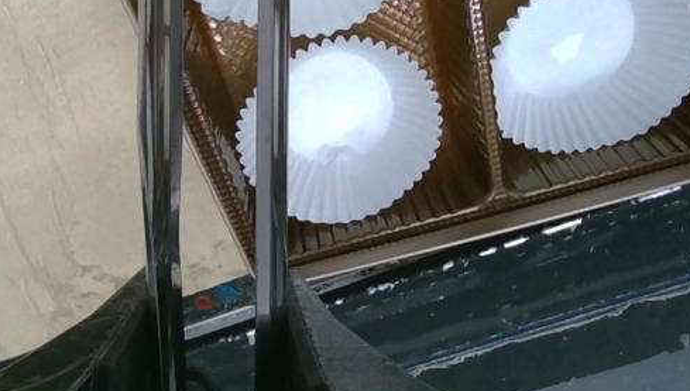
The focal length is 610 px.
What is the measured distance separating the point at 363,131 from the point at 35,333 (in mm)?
216

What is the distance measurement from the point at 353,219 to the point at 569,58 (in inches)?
4.20

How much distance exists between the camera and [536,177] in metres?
0.244

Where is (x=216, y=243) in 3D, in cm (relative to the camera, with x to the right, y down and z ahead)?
(-6.4, 2.4, 29.7)

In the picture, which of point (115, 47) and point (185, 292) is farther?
point (185, 292)

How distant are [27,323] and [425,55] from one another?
0.819ft

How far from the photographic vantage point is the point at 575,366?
36.7 cm

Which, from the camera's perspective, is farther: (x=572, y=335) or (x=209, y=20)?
(x=572, y=335)

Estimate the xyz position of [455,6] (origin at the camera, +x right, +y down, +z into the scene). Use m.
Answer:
(0.035, -0.063, 0.207)

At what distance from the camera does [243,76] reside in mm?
231

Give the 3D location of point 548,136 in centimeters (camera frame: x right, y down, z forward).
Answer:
(7.8, -2.4, 25.2)

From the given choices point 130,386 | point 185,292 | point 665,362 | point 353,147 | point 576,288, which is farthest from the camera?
point 665,362

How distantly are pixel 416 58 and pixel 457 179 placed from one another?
51mm

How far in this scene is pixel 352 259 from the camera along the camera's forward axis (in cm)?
24.4

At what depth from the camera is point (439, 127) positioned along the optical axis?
240 millimetres

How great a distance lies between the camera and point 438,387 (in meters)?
0.364

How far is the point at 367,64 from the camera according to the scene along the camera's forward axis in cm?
22.6

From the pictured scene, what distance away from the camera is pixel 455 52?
0.218 meters

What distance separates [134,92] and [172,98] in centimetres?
15.0

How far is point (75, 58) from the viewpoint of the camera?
0.768 feet

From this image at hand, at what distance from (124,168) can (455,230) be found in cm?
14.6

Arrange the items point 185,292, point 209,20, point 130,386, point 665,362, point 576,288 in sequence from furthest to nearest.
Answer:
point 665,362 > point 576,288 > point 185,292 > point 209,20 > point 130,386

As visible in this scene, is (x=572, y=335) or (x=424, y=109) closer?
(x=424, y=109)
